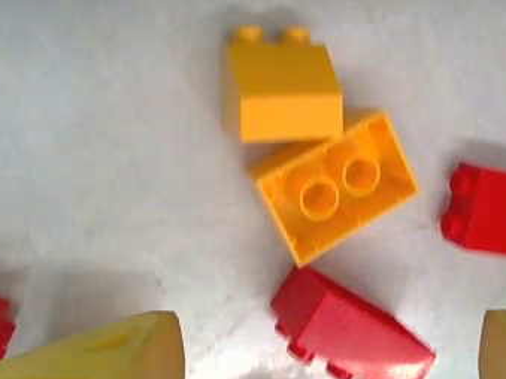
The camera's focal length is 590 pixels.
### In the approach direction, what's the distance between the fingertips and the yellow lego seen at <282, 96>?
approximately 8.9 centimetres

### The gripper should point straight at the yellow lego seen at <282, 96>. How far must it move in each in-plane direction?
left 1.3 centimetres, then up 0.4 centimetres

